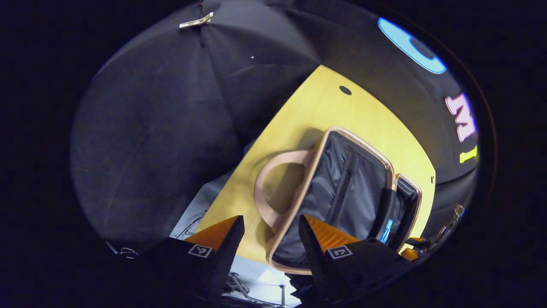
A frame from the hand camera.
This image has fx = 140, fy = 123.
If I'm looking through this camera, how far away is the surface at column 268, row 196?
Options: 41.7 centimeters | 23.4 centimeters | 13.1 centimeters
23.4 centimeters
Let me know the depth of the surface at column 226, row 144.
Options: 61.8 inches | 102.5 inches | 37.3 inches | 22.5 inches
22.5 inches
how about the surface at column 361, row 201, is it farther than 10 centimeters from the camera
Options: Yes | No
Yes
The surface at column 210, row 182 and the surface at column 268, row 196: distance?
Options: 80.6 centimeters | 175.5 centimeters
80.6 centimeters
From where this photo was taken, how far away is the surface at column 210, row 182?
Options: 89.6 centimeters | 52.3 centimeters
89.6 centimeters
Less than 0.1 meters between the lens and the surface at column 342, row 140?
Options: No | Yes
No
